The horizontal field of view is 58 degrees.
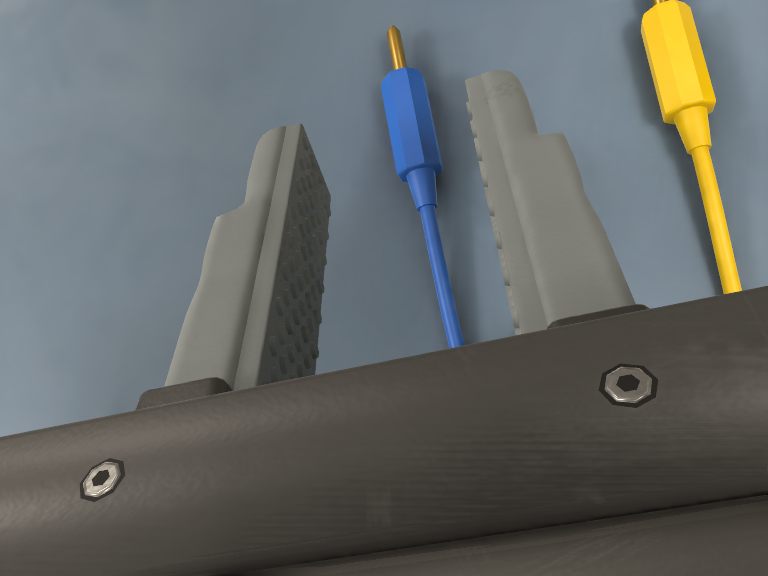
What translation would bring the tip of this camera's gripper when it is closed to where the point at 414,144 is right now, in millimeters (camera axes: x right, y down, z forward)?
(6, -7, 35)

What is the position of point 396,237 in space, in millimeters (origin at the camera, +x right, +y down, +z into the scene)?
(4, -14, 193)

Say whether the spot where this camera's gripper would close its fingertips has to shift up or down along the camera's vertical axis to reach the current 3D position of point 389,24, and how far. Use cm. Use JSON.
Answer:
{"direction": "up", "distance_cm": 4.8}

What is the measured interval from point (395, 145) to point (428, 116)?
0.47 inches

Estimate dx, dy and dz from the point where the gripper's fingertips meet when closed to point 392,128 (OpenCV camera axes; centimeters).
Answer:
(0.0, -1.2, 4.0)

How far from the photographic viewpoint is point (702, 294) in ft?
0.564

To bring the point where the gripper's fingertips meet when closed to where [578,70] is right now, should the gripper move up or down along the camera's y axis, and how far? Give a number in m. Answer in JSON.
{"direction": "up", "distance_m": 0.029}

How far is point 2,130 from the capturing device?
0.233 metres

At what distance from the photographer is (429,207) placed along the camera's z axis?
0.184m

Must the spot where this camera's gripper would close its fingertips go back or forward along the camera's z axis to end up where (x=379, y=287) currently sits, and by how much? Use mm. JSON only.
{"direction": "forward", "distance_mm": 42}

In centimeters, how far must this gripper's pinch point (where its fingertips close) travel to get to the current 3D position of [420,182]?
3.6

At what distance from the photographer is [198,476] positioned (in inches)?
2.55

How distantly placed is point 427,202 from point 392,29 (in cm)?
5.4

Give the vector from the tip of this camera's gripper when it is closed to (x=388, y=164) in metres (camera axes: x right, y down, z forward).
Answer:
(-0.001, -0.004, 0.049)

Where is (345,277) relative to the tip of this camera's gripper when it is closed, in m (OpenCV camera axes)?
(-0.013, 0.029, 0.044)

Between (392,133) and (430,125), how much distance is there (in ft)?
0.035

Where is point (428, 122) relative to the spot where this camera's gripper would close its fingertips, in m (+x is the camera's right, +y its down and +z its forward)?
(0.010, -0.013, 0.038)

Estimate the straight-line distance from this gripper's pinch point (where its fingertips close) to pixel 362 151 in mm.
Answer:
53

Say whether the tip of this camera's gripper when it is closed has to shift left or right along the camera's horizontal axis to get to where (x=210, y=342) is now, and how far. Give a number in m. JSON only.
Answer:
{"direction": "left", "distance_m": 0.027}

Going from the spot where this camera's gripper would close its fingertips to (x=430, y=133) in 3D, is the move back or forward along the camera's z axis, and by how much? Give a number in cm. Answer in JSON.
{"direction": "forward", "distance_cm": 3.8}
